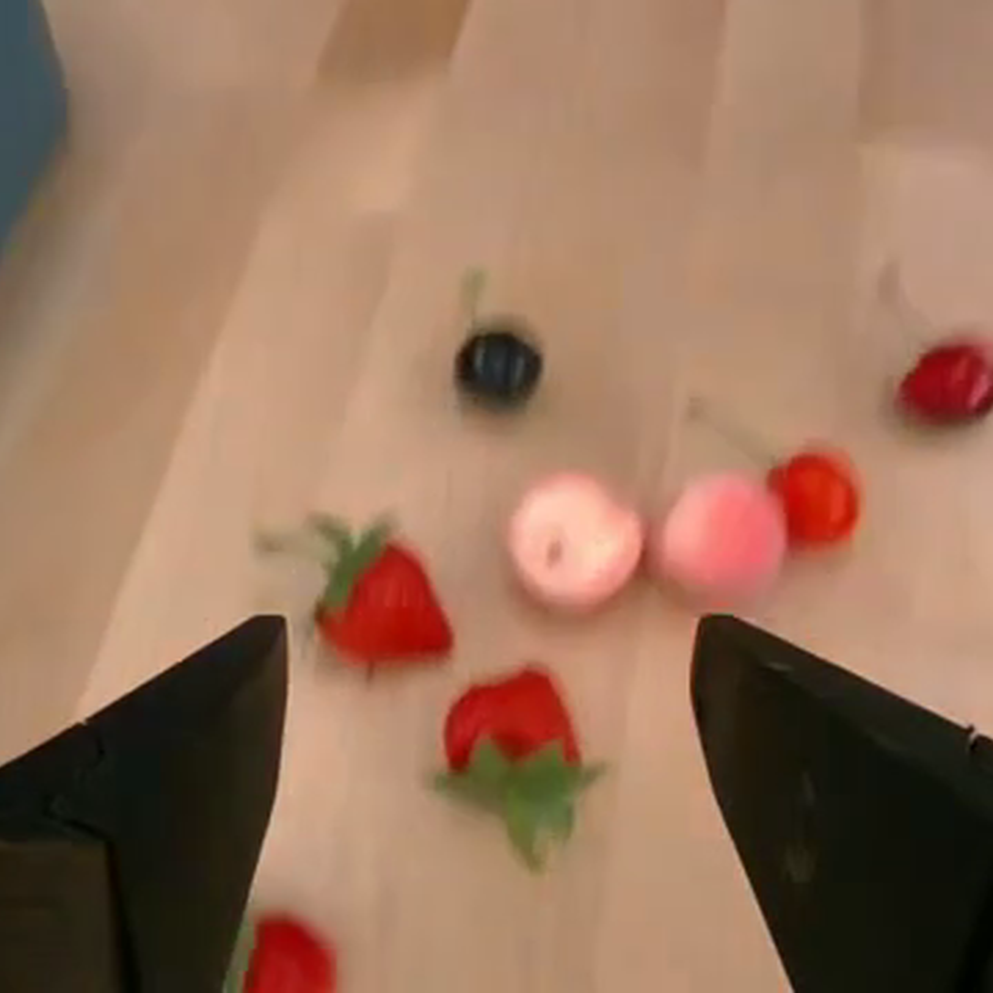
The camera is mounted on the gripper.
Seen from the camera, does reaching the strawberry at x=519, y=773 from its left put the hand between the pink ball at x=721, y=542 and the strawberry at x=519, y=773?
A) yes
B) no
B)
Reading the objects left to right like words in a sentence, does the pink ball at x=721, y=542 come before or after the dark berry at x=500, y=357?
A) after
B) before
A)
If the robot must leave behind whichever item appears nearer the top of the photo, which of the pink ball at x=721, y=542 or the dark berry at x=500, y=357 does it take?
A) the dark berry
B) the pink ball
B)
